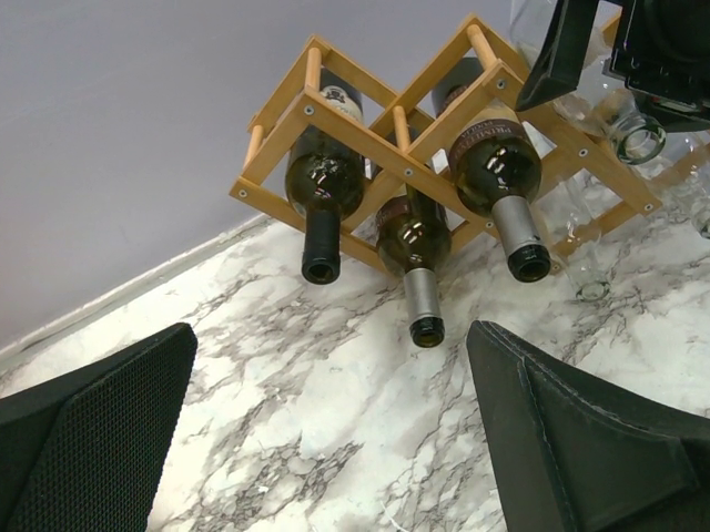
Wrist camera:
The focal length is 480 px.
Suppose you drive the end effector forward by 20in. Would you still come up short of the olive-green embossed wine bottle at pixel (324, 180)? Nope
how much do we shift the wrist sideways to center the fingers on the wine rack at pixel (295, 110)
Answer in inches. It's 1.5in left.
What's the camera's distance to the wine rack at pixel (295, 110), in inches? Its depth is about 15.2in.
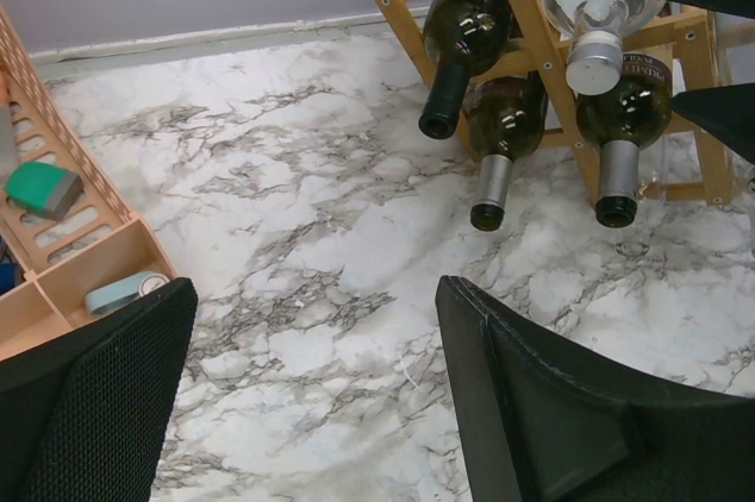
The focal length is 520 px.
Suppose you drive the end effector forward by 5in. Would you still come up short of the wine rack at pixel (684, 29)? Yep
how much do we shift the wrist sideways to center the fingers on the wine rack at pixel (684, 29)
Answer in inches. It's 10.5in right.
